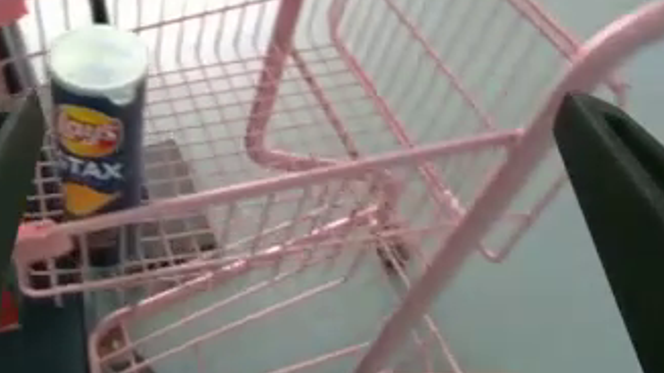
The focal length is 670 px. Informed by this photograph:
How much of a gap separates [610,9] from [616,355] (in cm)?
110.7

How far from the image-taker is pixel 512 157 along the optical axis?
1.662 feet

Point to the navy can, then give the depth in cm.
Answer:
[94,127], 43.3 cm

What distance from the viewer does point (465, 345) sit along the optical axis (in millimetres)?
1261

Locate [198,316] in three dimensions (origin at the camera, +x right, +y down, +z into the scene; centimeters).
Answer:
(-23.6, 22.9, 116.2)

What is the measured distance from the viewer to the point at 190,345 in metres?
1.13

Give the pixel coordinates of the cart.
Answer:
[412,178]

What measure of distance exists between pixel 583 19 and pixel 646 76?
0.26 meters

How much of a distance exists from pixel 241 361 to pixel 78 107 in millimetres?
816

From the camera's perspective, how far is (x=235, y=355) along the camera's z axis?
3.800ft

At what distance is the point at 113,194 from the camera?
0.49m

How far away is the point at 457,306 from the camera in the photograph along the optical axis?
1.30 meters

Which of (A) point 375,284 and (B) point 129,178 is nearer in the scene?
(B) point 129,178

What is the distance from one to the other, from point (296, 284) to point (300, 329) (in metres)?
0.08

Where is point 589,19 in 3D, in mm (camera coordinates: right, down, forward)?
(718, -474, 1954)

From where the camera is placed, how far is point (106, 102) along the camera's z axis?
0.42m

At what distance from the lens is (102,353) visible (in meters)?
1.04
